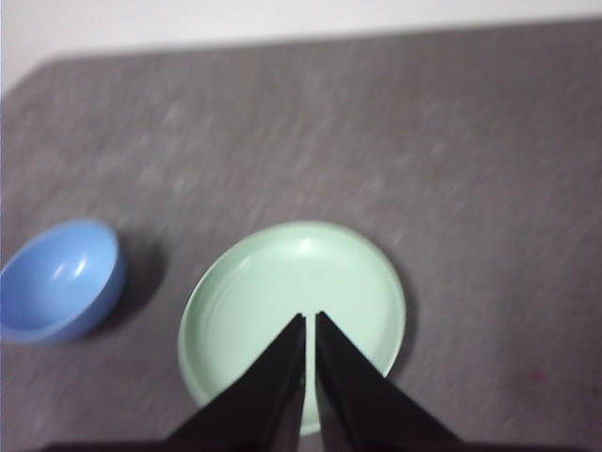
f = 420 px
Q: how far are the fingertips from the plate at (310, 267)?
A. 30.4 centimetres
B. 61.3 centimetres
A. 30.4 centimetres
What forward advance puts the fingertips level with the bowl at (61, 284)?
A. 14.1 centimetres
B. 30.7 centimetres
C. 6.4 centimetres
B. 30.7 centimetres
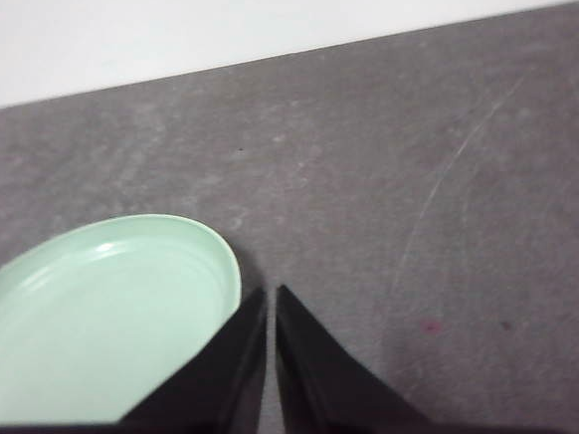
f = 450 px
Q: how far are the fingertips from the plate at (67, 336)?
A. 6.0 centimetres
B. 43.5 centimetres
C. 22.4 centimetres
D. 11.6 centimetres
C. 22.4 centimetres
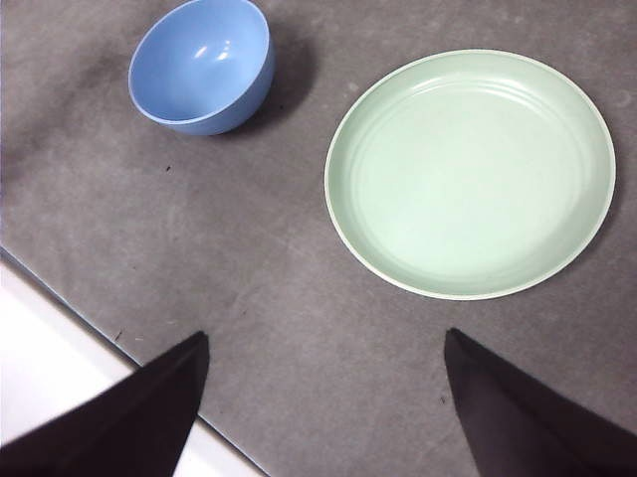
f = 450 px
Q: how far are the fingertips from the bowl at (202, 67)?
A. 57.0 centimetres
B. 39.1 centimetres
B. 39.1 centimetres
